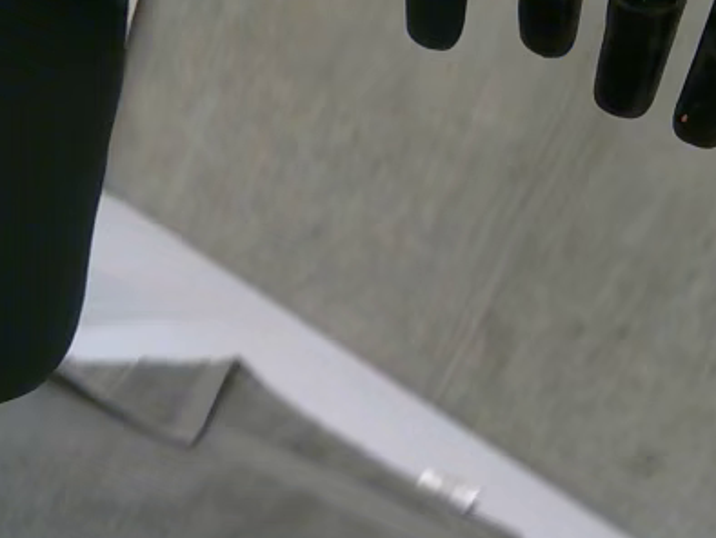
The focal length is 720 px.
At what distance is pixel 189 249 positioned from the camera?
0.919 meters

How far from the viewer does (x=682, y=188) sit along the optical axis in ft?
2.017

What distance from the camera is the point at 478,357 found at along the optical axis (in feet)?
2.361

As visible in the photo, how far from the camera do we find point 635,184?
2.085 ft

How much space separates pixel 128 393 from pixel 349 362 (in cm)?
30.4

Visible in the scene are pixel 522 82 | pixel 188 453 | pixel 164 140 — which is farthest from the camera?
pixel 164 140

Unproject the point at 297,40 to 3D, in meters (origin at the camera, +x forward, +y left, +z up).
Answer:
(0.823, 0.067, 0.255)

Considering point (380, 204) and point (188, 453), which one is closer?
point (188, 453)

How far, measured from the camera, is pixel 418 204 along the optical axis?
0.749 meters

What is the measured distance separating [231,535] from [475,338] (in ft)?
1.165

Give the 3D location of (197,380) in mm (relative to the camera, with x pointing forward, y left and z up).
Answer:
(568, 125, -88)

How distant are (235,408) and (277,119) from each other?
1.289 ft

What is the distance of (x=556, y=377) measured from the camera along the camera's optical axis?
678 millimetres

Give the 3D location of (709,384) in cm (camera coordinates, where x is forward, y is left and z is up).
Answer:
(60.6, -31.0, -10.2)

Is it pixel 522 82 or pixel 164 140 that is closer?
pixel 522 82

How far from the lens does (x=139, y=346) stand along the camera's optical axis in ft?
2.130

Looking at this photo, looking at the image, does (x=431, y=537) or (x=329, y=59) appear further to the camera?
(x=329, y=59)

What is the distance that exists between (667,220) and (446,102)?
248 millimetres

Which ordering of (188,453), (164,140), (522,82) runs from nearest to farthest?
(188,453), (522,82), (164,140)

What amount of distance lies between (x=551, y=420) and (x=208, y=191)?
494 mm

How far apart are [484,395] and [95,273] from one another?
42.0cm

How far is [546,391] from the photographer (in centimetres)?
68.3

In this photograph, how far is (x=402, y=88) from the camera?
75.5 cm
